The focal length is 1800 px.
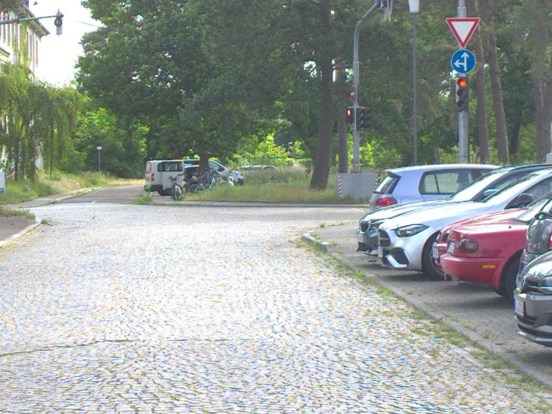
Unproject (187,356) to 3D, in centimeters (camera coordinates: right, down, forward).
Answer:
(-68, 115, 1392)

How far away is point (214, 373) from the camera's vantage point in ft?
42.1

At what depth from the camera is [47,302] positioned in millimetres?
19541

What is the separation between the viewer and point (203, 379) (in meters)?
12.5

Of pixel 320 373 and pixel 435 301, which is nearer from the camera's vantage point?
pixel 320 373

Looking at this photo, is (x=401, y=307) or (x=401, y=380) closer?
(x=401, y=380)

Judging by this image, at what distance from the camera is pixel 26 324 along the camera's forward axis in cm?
1695

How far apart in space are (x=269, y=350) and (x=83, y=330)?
95.0 inches

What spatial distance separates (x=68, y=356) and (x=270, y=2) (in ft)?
184

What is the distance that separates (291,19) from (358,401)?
5829 cm

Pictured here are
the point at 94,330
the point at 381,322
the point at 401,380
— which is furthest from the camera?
the point at 381,322

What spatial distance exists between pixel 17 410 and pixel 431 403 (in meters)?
2.66

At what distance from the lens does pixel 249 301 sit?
19675 millimetres

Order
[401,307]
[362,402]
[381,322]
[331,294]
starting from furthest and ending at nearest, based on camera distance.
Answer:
[331,294], [401,307], [381,322], [362,402]

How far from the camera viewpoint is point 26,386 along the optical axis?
12.2 meters

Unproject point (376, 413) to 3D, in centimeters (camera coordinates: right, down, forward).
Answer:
(61, 125, 1097)

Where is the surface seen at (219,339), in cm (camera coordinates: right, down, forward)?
(-49, 114, 1558)

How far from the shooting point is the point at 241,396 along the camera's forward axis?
11711 millimetres

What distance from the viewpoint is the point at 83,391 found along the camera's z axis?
38.8 feet

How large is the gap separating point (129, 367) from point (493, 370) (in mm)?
2877

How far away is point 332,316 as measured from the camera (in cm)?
1792

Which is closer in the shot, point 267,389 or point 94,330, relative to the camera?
point 267,389

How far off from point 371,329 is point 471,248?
293 centimetres
